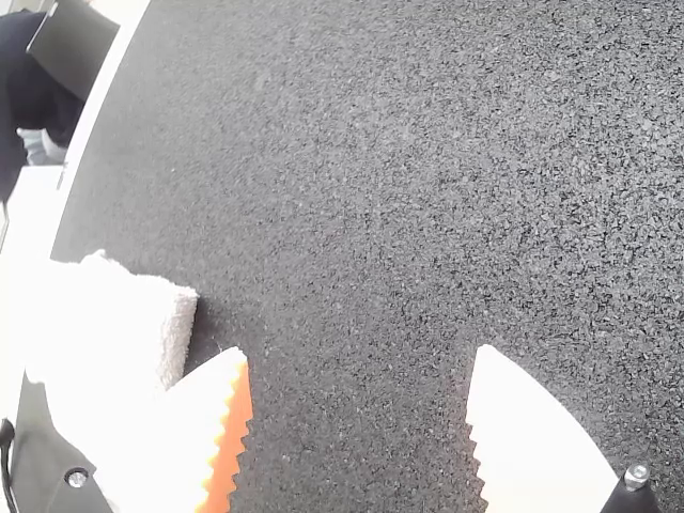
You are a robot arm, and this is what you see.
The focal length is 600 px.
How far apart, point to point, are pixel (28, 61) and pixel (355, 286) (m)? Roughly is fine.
1.51 m
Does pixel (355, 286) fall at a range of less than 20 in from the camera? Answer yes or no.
yes
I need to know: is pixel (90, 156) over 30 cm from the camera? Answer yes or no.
yes
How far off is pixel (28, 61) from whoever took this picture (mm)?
1296 mm
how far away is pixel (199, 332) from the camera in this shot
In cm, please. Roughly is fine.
30 cm
